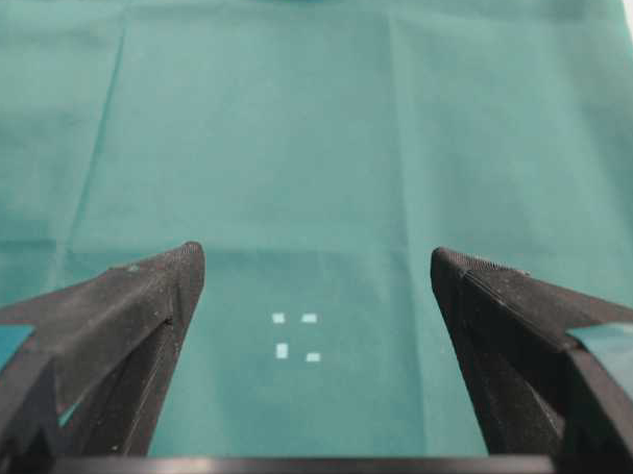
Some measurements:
[request] distance camera the spot at pixel (286, 41)
Use a full sentence.
[reply] From the viewpoint of this photo, the spot at pixel (286, 41) is 59.8 centimeters away.
[request] depth of the designated position located at (294, 335)
Use a full sentence.
[reply] The designated position located at (294, 335) is at a depth of 43.9 centimeters.
[request] Measure the spot at pixel (230, 79) to the designated position located at (294, 335), straight line. Use a full sentence.
[reply] The estimated distance from the designated position located at (294, 335) to the spot at pixel (230, 79) is 24.6 centimeters.
[request] From where the camera sits, does the spot at pixel (419, 129) lie nearer than the spot at pixel (591, 405)?
[reply] Nope.
